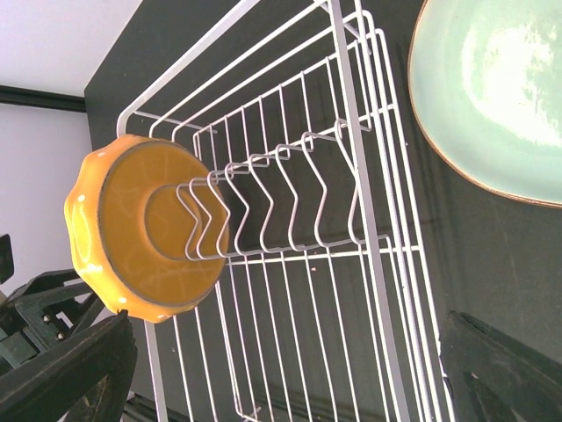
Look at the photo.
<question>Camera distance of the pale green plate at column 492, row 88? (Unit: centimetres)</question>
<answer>Somewhere near 22.7 cm.</answer>
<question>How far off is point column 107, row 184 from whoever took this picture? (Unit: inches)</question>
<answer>Looks like 11.7 in.</answer>
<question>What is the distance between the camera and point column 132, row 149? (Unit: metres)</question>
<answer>Estimated at 0.318 m.</answer>
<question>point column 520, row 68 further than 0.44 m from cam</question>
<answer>nope</answer>
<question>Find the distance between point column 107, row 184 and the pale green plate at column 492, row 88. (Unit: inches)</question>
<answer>About 12.0 in.</answer>
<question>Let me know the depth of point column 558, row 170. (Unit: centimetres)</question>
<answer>Point column 558, row 170 sits about 20.4 cm away.</answer>
